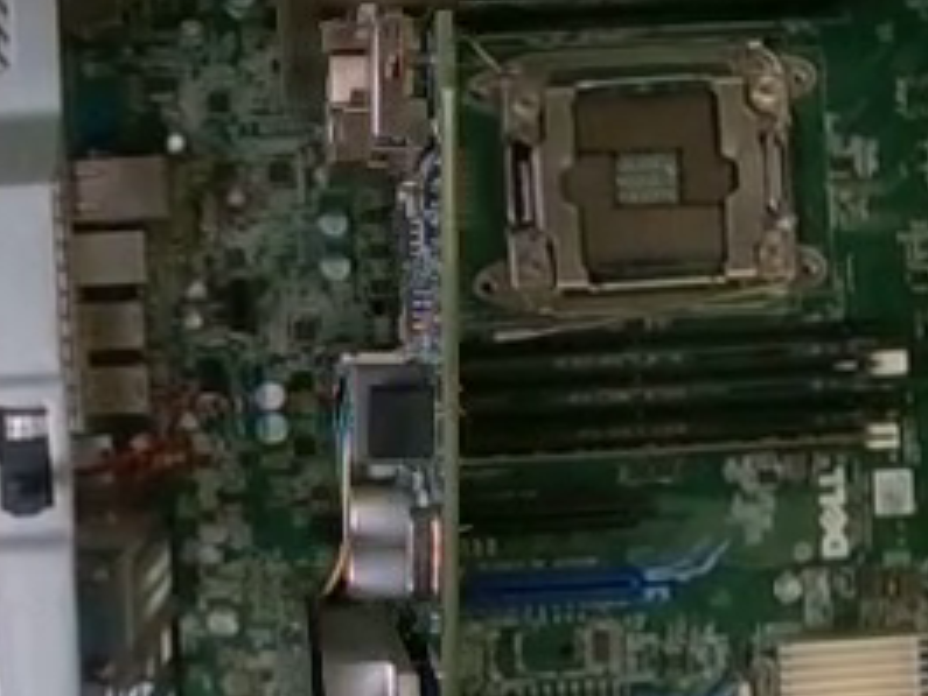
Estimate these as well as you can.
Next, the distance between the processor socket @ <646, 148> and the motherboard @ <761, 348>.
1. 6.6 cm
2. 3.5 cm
1
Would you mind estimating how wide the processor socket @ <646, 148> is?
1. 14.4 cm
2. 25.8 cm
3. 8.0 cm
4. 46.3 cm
3
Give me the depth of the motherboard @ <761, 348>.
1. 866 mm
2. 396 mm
2
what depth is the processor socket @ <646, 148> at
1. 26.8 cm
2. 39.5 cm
2
